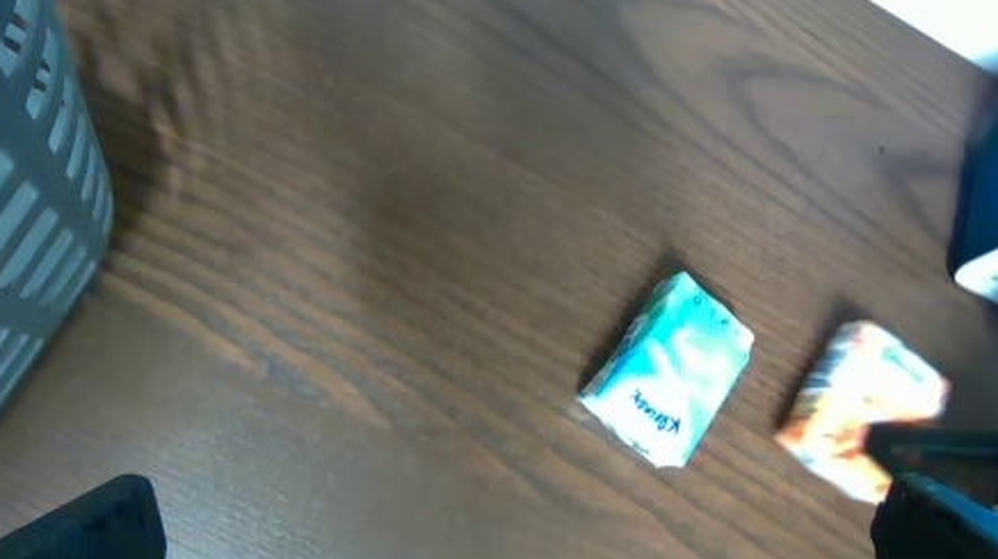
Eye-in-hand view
How far apart are the jaw tips and the packet at (656, 393) (centimeters)?
About 24.3 cm straight-line.
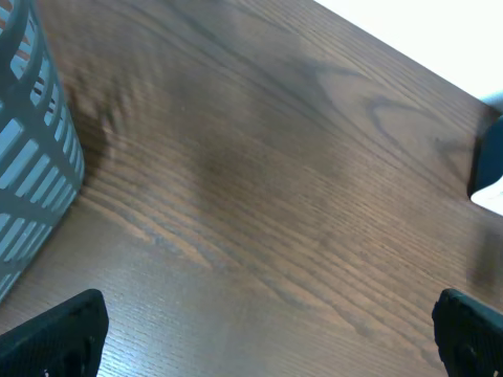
How far apart are the jaw tips and the grey slatted basket at (5, 148) (centimeters)?
About 17.6 cm straight-line.
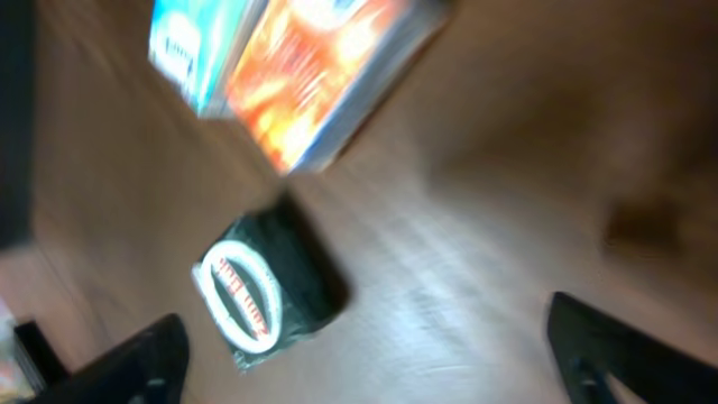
How far apart are the jaw tips and the thin mint-green packet at (200, 31) (centimeters)?
About 13.3 cm straight-line.
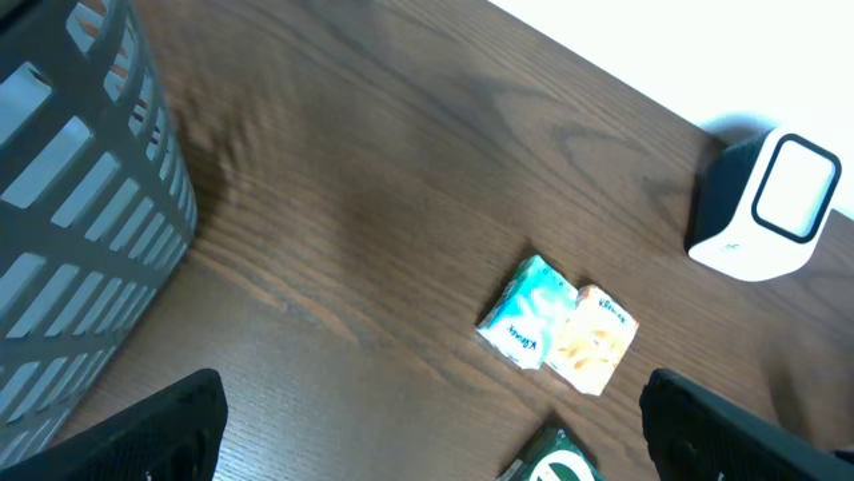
How far apart are the jaw tips and the packet at (529, 314) (centimeters)?
About 24.8 cm straight-line.
